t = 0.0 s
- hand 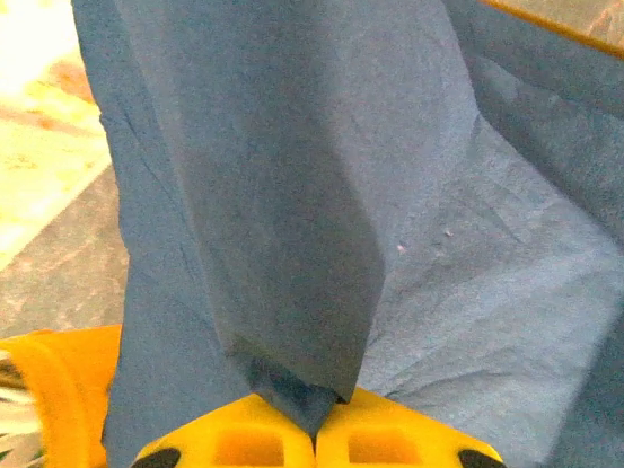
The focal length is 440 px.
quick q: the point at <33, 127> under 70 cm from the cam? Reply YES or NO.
YES
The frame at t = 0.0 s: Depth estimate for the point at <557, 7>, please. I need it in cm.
20.3 cm
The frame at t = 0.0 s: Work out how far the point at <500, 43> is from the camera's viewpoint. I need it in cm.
15.2 cm
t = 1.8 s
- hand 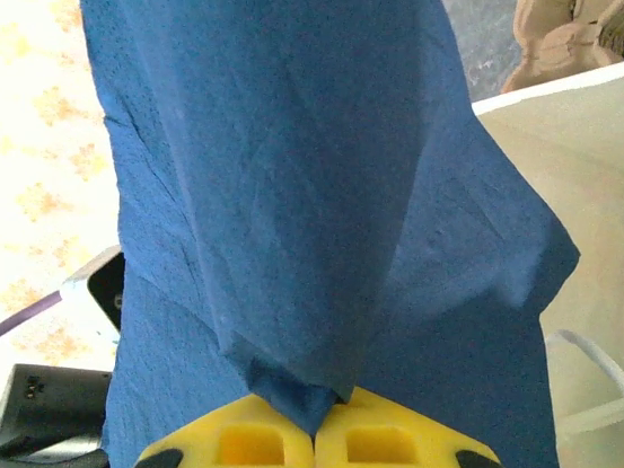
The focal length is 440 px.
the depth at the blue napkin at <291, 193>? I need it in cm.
7.5 cm
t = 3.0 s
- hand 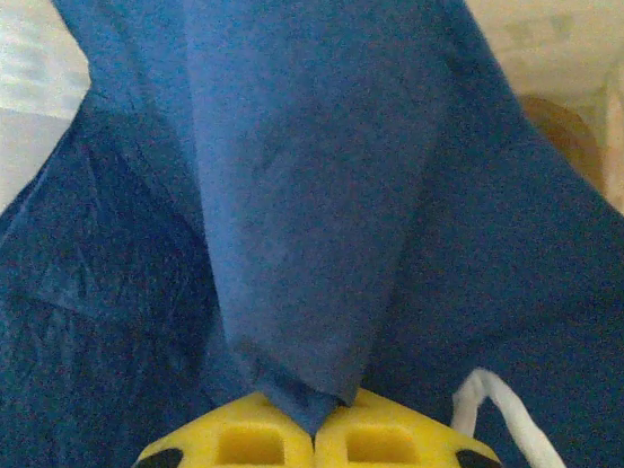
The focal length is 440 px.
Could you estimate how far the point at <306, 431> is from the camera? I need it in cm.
6.9 cm
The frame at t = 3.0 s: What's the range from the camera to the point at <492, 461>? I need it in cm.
6.0 cm
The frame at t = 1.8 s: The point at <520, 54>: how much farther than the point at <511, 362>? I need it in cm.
35.3 cm
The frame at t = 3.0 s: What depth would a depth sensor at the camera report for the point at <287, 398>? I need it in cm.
7.5 cm
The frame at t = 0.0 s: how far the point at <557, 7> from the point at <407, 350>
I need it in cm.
17.5 cm
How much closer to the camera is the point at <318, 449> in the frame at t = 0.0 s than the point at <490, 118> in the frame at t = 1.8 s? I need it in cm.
11.9 cm
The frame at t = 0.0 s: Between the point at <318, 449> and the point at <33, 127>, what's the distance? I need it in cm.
34.5 cm
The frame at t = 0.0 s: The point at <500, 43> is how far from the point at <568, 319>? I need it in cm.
9.6 cm
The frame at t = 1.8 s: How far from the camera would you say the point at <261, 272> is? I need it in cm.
7.5 cm
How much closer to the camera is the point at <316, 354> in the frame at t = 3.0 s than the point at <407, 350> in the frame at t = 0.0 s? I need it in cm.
8.1 cm
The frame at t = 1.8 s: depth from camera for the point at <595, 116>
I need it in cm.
16.8 cm
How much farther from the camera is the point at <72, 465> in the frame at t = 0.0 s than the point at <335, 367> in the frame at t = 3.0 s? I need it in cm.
10.1 cm
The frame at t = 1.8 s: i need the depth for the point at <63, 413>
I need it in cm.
24.9 cm
